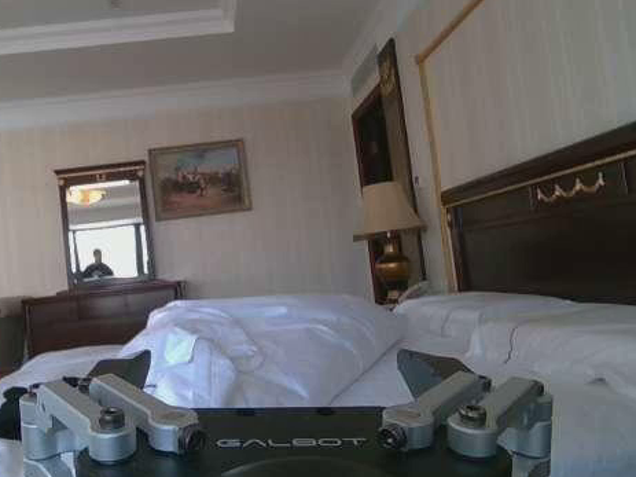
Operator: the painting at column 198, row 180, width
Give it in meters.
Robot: 0.786 m
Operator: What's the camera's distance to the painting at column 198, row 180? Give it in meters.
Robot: 4.575 m
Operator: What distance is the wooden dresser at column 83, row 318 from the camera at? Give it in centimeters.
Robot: 399.3 cm
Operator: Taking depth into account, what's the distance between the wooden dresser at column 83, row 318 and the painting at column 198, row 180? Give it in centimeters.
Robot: 146.1 cm
